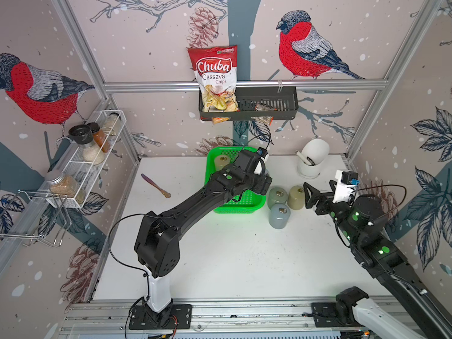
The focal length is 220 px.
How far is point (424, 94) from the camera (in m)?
0.77
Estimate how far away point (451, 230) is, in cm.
69.9
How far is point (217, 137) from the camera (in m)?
1.19
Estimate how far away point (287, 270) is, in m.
0.85
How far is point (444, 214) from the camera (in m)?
0.72
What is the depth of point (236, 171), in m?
0.66
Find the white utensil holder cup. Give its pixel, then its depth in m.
(318, 149), 1.077 m
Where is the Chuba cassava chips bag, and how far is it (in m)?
(217, 84), 0.851 m
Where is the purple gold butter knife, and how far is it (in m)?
(147, 179), 1.130 m
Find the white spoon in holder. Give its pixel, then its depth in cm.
(307, 161), 106.5 cm
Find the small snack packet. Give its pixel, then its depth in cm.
(261, 107), 92.5 cm
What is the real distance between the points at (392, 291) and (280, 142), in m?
0.87
